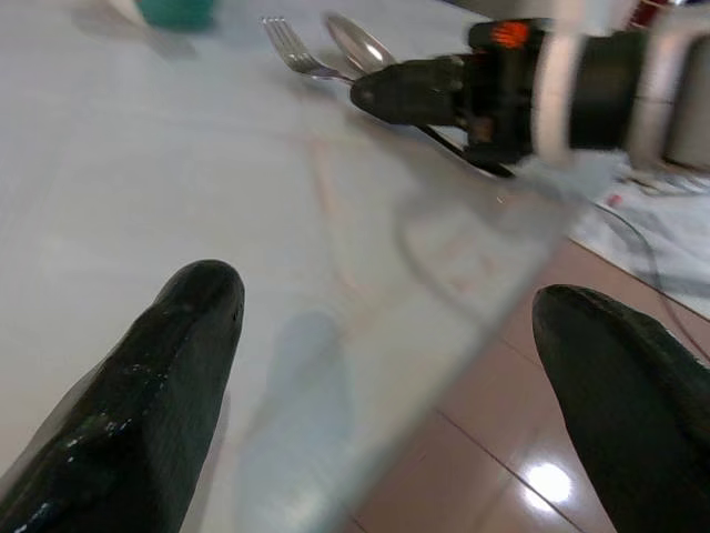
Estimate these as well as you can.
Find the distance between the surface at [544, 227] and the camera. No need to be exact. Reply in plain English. The camera sees the surface at [544, 227] at a depth of 8 inches.
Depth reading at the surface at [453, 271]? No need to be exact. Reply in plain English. As far as I can tell, the surface at [453, 271] is 7 inches from the camera.
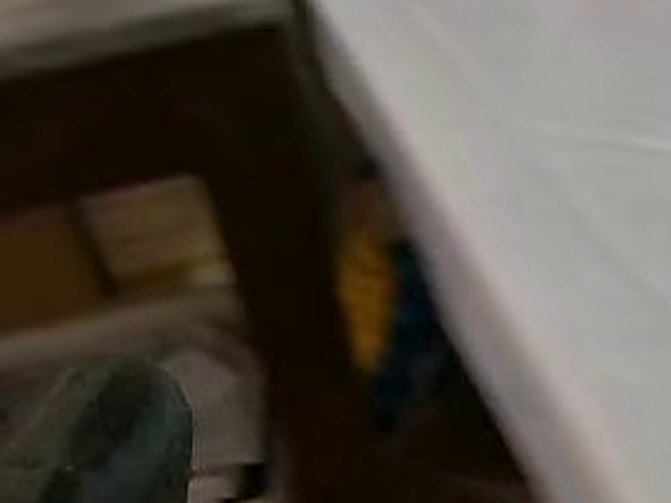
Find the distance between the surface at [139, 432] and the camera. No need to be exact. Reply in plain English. The camera sees the surface at [139, 432] at a depth of 3 inches.
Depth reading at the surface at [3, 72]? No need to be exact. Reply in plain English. As far as I can tell, the surface at [3, 72] is 19 inches from the camera.
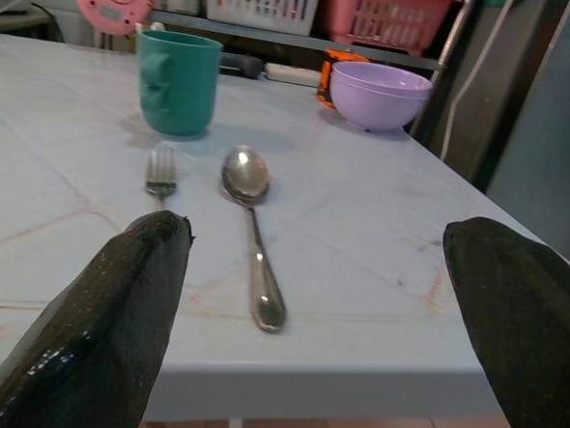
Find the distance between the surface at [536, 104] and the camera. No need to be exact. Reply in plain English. The camera sees the surface at [536, 104] at a depth of 28 inches.
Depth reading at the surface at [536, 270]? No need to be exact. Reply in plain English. As far as I can tell, the surface at [536, 270] is 3 inches from the camera.
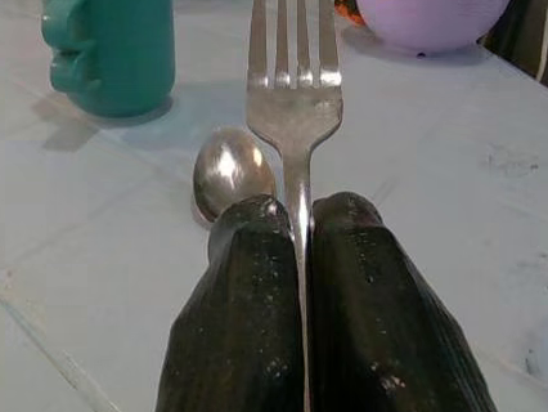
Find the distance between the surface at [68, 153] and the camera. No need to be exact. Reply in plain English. The camera sees the surface at [68, 153] at a depth of 12 inches.
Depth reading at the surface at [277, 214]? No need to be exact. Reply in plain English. As far as I can tell, the surface at [277, 214] is 4 inches from the camera.
